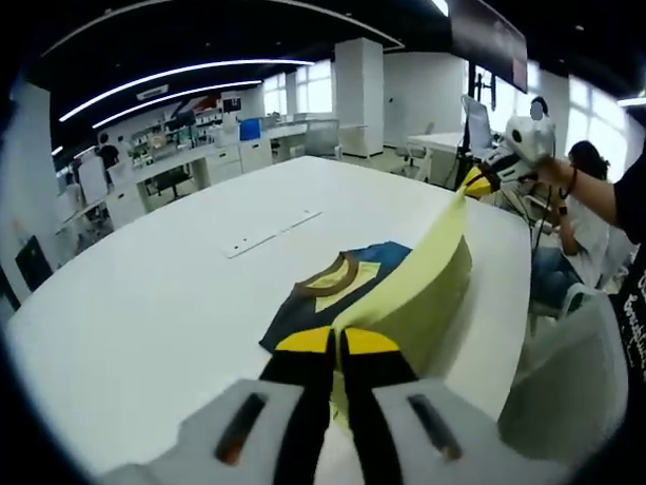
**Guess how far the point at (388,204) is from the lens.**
66.2 centimetres.

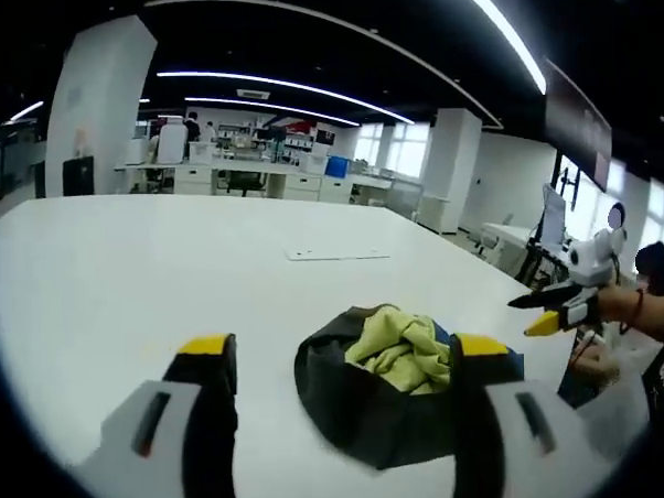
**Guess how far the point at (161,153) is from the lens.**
167.6 centimetres.

